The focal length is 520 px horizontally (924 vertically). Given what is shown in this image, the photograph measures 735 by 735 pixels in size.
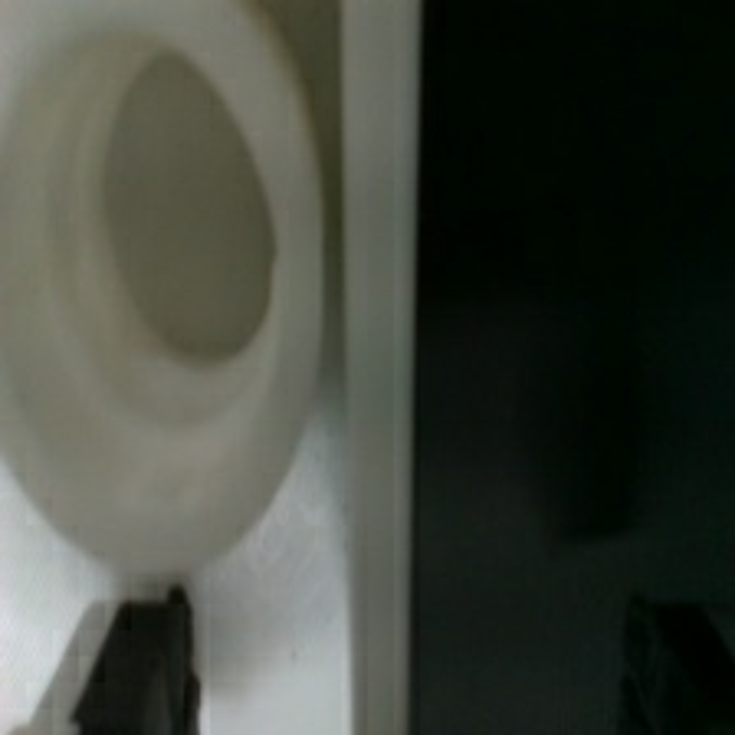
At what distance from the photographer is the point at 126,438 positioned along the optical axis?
0.272ft

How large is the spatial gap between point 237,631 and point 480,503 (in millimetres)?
48

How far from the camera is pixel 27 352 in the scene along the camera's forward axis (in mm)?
77

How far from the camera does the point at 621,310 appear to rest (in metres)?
0.092

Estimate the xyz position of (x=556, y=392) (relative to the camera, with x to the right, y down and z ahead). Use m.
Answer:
(0.033, 0.003, 0.094)

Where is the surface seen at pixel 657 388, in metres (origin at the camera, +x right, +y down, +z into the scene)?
(0.052, 0.003, 0.096)

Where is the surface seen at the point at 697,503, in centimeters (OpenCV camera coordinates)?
(6.3, 1.6, 10.2)

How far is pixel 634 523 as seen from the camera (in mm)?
101

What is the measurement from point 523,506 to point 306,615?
1.68 inches

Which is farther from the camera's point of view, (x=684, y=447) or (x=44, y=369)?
(x=684, y=447)

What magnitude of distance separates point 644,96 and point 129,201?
0.083m

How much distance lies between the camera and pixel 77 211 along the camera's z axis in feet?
0.261

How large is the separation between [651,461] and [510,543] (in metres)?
0.028

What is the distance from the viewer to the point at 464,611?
102mm

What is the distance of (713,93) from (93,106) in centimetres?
9.8

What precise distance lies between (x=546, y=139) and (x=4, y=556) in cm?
10.2

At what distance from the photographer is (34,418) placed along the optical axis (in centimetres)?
7.8

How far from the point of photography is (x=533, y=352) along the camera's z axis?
9.2cm

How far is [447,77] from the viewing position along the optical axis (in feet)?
0.267
